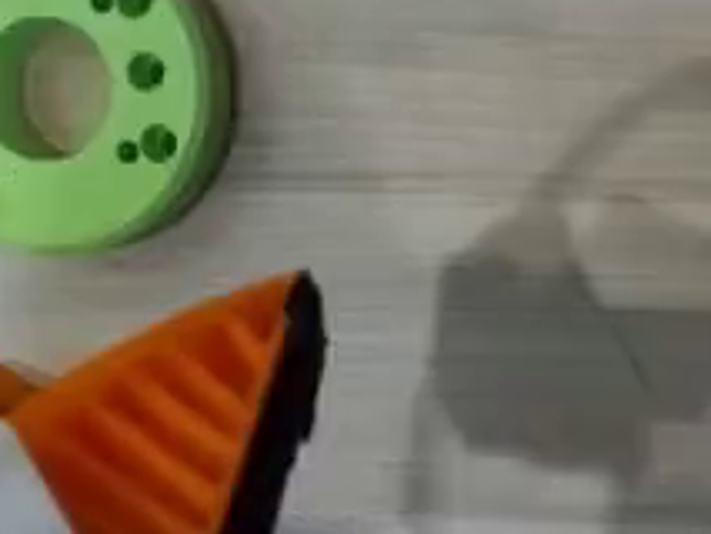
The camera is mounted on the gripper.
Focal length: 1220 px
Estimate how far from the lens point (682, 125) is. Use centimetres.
31.5
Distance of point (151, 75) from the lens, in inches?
13.3
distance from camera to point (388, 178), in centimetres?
33.8
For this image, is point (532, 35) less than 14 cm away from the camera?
No.
